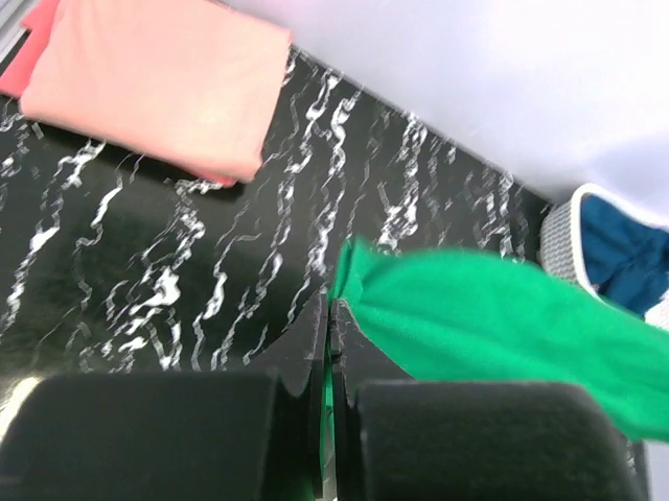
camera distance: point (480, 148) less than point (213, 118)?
no

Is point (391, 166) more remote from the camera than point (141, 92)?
yes

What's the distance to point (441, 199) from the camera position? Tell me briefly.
67.0 centimetres or so.

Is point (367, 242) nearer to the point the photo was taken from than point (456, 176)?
yes

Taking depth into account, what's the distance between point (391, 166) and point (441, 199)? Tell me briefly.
10.4 centimetres

